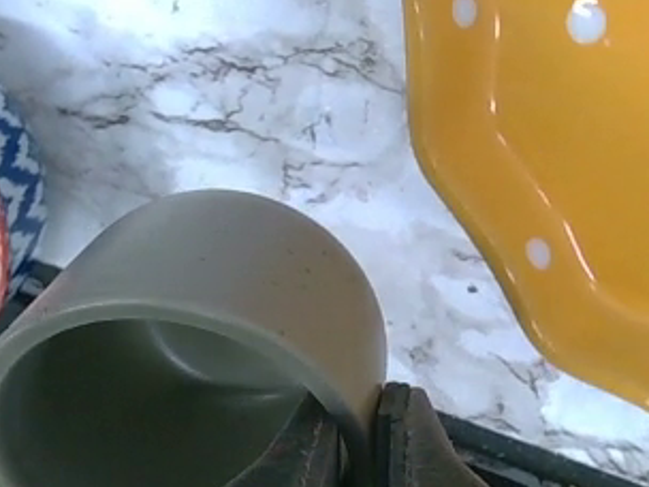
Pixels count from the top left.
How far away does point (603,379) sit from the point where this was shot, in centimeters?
17.3 cm

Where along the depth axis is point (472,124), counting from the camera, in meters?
0.178 m

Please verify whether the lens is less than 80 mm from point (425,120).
no

